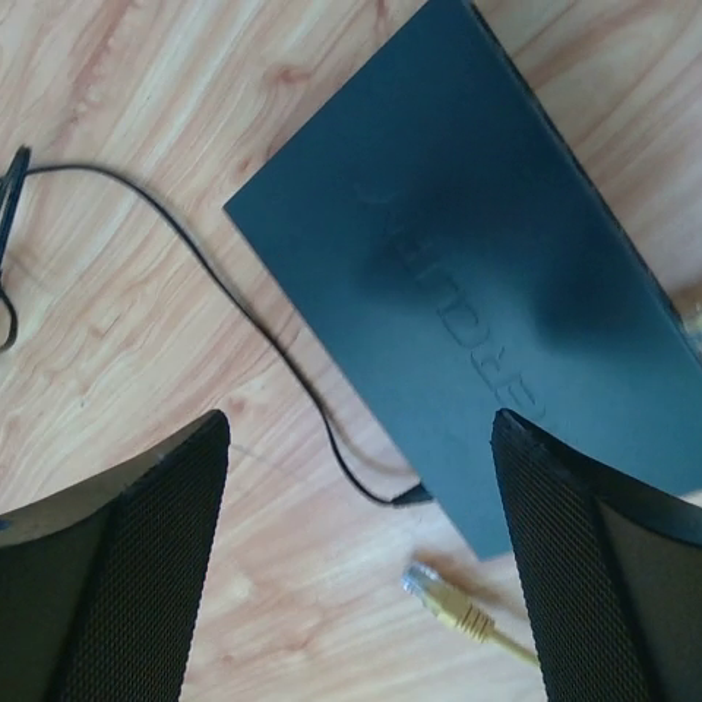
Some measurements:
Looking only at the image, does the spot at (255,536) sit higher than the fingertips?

No

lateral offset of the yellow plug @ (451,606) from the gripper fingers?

Right: 0.038 meters

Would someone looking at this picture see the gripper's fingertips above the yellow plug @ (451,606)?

Yes

